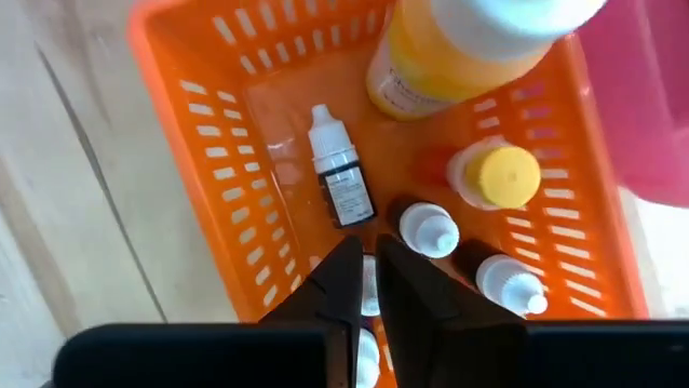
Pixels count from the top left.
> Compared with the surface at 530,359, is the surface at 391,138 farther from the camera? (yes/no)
Yes.
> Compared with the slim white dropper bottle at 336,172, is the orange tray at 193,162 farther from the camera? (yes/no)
No.
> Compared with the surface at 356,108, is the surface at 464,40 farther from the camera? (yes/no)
No.
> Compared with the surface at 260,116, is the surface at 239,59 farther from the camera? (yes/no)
No.
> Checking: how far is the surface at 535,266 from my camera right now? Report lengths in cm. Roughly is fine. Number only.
14
